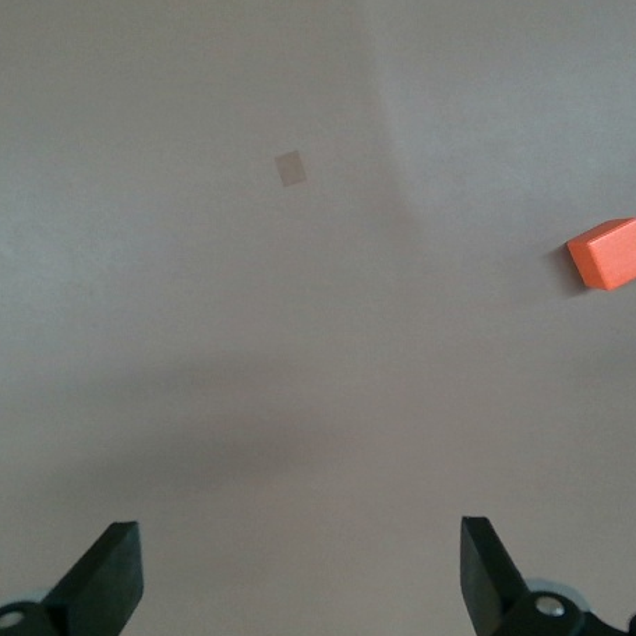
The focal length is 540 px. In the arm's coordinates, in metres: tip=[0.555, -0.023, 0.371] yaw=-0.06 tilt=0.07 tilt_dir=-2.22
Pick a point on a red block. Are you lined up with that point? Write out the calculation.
Red block: at (614, 254)
Spot straight below the gripper: (342, 330)
Offset right in the picture ≈ 0.240 m
Offset up in the picture ≈ 0.072 m
Picture right, in the arm's axes = (cos(yaw), sin(yaw)) = (cos(-0.06), sin(-0.06)) = (0.998, -0.060)
Picture up, in the arm's axes = (-sin(yaw), cos(yaw)) = (0.060, 0.998)
Move = offset right × picture right + offset up × picture up = 0.240 × (0.998, -0.060) + 0.072 × (0.060, 0.998) = (0.244, 0.057) m
Goal = tip + move = (0.555, -0.023) + (0.244, 0.057) = (0.799, 0.034) m
Length of the move = √(0.244² + 0.057²) = 0.251 m
Lined up (within 0.02 m)? 0.251 ≥ 0.02, so no
